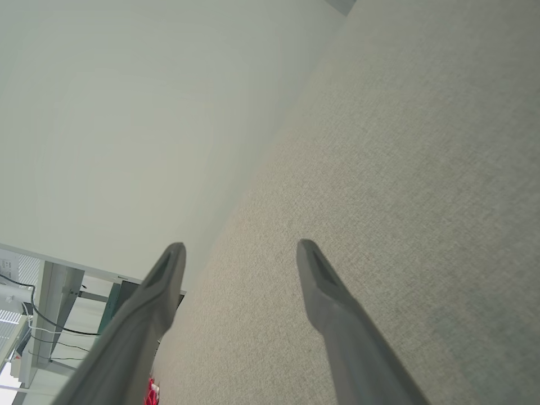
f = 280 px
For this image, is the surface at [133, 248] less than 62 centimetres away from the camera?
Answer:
No
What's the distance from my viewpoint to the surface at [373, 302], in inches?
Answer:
6.2
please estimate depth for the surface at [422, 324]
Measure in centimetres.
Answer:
13.0
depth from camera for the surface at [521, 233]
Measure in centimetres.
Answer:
11.4
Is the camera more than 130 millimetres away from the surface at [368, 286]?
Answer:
Yes
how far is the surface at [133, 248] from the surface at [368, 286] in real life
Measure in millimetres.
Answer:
862
